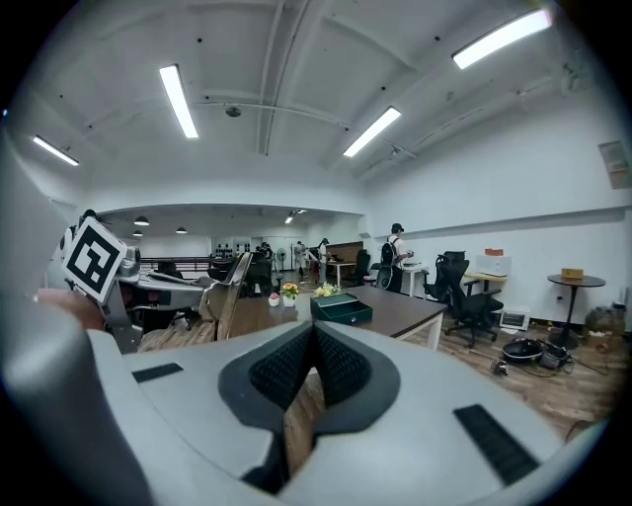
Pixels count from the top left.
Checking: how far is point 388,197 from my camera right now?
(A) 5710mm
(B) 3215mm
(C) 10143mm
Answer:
(B) 3215mm
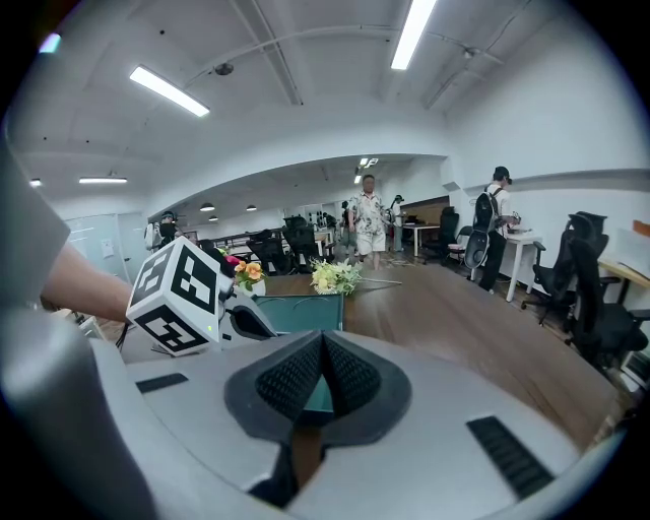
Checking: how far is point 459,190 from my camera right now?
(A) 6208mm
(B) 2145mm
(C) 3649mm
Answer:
(B) 2145mm
